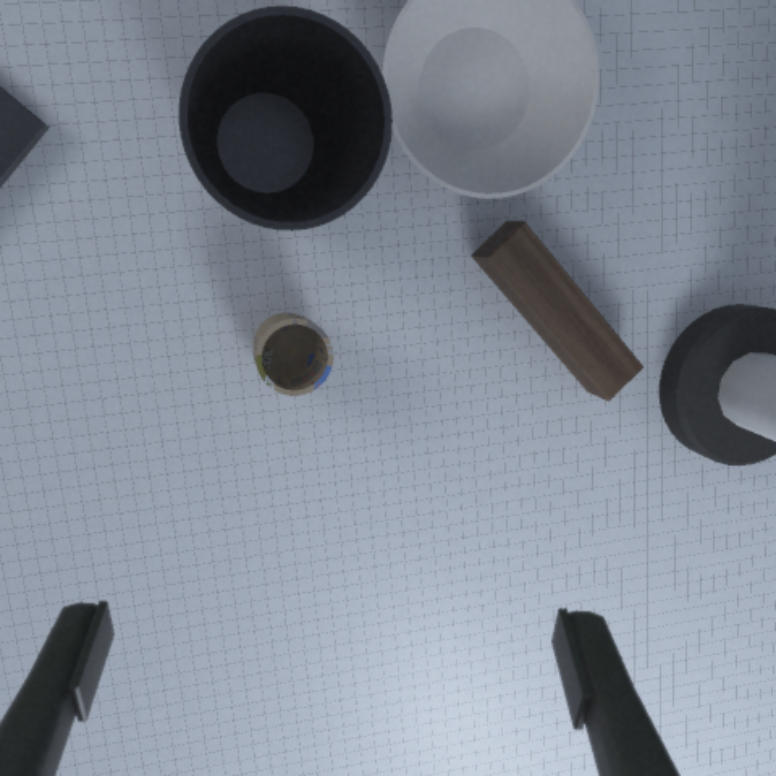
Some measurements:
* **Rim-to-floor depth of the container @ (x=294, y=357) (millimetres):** 31
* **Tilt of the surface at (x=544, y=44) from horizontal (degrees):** 45
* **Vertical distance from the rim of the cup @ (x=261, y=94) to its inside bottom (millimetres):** 92
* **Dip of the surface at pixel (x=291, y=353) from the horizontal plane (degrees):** 0
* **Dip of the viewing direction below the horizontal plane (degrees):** 72
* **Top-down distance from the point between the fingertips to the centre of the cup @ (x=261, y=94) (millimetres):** 105
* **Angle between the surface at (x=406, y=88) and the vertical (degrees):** 45
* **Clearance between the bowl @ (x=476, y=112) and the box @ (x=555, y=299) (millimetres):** 15
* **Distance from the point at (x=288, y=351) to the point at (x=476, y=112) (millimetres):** 151
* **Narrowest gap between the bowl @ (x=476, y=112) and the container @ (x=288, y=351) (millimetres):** 86
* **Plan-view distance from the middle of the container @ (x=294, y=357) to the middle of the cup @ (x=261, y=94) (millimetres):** 99
